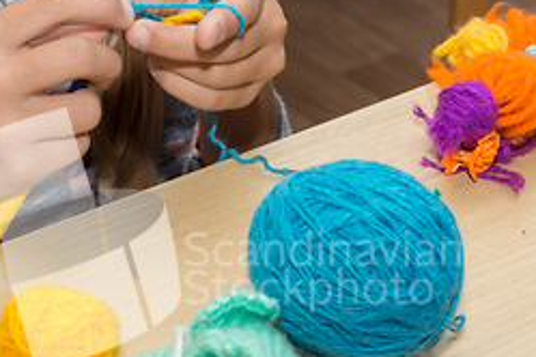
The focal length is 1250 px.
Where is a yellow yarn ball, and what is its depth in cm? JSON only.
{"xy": [57, 347], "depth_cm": 52.5}
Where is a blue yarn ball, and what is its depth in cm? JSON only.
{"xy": [358, 263], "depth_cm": 51.3}
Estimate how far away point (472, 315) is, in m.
0.58
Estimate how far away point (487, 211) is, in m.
0.63
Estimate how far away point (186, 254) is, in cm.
61.4
